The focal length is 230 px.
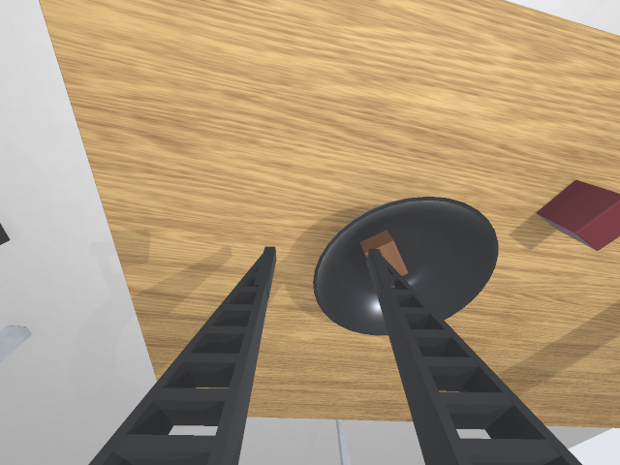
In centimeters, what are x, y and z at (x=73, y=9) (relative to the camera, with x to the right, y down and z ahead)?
(-14.0, -13.2, 13.4)

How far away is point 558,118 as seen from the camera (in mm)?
177

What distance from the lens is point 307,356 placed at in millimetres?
333

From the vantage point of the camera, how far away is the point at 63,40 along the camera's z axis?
0.463ft

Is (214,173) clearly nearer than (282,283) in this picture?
Yes

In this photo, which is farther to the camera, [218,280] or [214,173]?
[218,280]

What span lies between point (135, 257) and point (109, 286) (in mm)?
1531

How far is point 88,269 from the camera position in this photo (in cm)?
127.5

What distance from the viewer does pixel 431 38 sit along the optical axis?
148mm

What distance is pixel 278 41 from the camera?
145 mm

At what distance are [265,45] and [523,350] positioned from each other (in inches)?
20.01

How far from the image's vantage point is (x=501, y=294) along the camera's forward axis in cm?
28.0

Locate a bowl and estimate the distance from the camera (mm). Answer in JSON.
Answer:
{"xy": [428, 249], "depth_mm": 233}

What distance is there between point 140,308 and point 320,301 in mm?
217

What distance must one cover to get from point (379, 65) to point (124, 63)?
0.551 ft

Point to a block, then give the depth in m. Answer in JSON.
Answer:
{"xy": [386, 249], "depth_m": 0.205}

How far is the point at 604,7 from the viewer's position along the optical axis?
0.778 meters

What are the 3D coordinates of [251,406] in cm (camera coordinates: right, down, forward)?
(-10.6, 31.4, 41.0)

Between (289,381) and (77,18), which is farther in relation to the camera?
(289,381)
